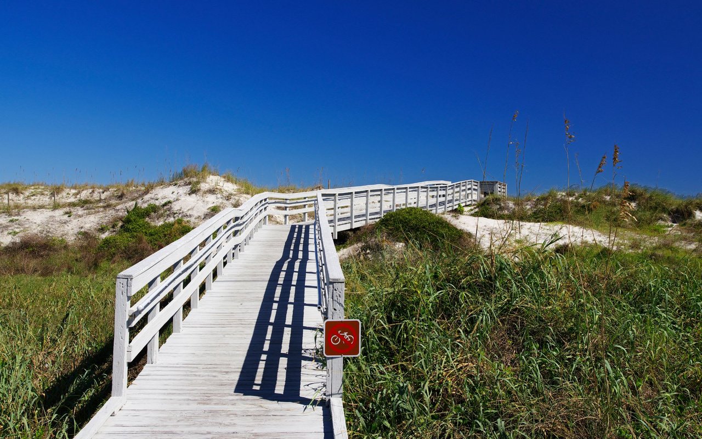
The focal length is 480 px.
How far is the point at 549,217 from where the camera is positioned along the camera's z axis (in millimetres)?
20547

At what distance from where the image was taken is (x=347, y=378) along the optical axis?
5281 mm

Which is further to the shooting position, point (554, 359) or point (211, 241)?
point (211, 241)

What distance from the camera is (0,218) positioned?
23234mm

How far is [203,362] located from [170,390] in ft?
2.40

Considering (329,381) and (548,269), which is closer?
(329,381)

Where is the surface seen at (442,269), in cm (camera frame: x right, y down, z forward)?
(131, 72, 686)

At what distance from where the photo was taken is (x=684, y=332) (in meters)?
6.41

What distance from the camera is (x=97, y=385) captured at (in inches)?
245

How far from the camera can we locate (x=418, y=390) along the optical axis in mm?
4996

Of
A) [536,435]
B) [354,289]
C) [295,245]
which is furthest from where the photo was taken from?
[295,245]

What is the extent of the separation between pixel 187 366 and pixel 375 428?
2398 mm

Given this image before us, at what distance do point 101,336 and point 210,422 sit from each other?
4.29 meters

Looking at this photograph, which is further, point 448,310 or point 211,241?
point 211,241

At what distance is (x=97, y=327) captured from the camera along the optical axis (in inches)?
312

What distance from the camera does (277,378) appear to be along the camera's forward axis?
538 centimetres

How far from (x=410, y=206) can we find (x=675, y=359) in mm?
16588

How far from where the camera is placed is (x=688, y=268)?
848cm

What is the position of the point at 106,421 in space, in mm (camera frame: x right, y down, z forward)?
(-2277, 1878, 4453)

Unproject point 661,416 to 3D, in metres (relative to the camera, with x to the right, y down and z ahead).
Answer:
(3.10, 1.97, 4.77)

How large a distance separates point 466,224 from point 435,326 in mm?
12356

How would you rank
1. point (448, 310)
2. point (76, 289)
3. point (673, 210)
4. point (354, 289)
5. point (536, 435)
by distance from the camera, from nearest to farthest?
point (536, 435) → point (448, 310) → point (354, 289) → point (76, 289) → point (673, 210)

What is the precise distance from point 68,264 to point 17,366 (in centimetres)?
1133
